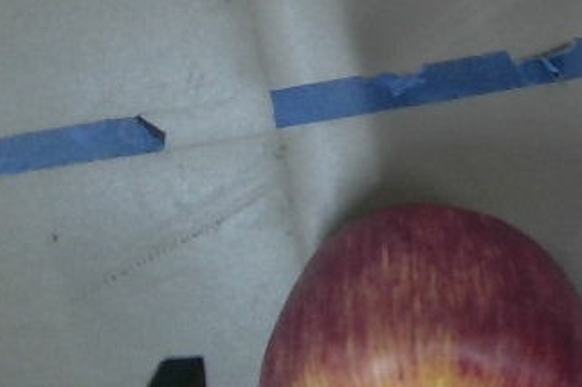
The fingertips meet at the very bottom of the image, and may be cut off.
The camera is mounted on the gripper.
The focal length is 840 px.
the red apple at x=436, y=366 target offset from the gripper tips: left by 0.2 inches, then up by 0.2 inches, then back by 0.2 inches
